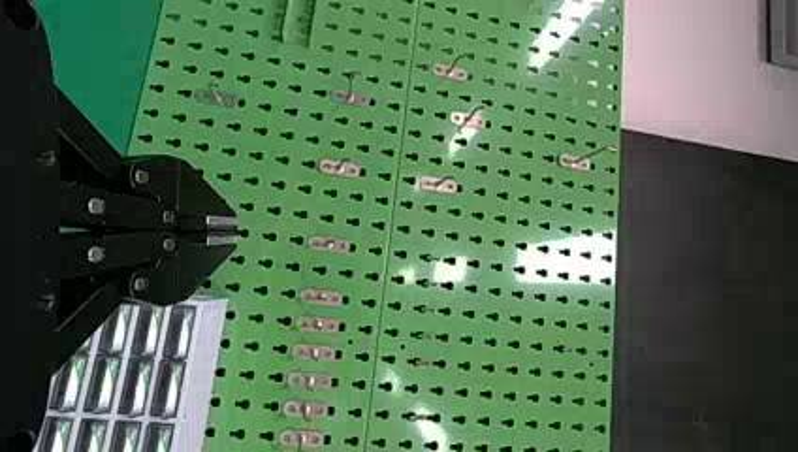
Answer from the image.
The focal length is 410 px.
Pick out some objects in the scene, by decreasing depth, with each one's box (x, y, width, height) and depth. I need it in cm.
green metal pegboard: [132, 0, 491, 452], 79.5 cm
metal pegboard hook: [194, 83, 45, 24], 77.2 cm

